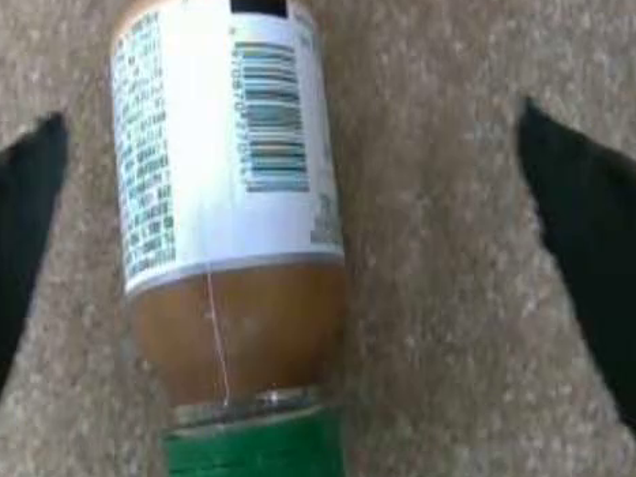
**I'm trying to tell which is farther from the camera, the surface at (443, 378) or the green-capped bottle @ (219, 181).**
the surface at (443, 378)

**Measure the straight-line distance from the surface at (277, 117) to the green-capped bottle @ (219, 181). (in cm)**
Around 1.6 centimetres.

**Which one's further back, the surface at (72, 301) or the surface at (277, 117)?**
The farther one is the surface at (72, 301).

**What is the depth value of the surface at (451, 315)? (in cm)**
19.2 centimetres or so.

**Tell me which of the surface at (115, 258) and the surface at (142, 149) is more distant from the lens.**
The surface at (115, 258).

**What's the 3D distance the surface at (142, 149) to the surface at (451, 315)? (in cm)**
Approximately 9.5 centimetres.

**Please give distance of the surface at (72, 301) from the surface at (556, 64). (in cm)**
It's about 15.1 centimetres.

**Depth estimate for the surface at (556, 64), please. (in cm)**
The surface at (556, 64) sits about 20.6 centimetres away.

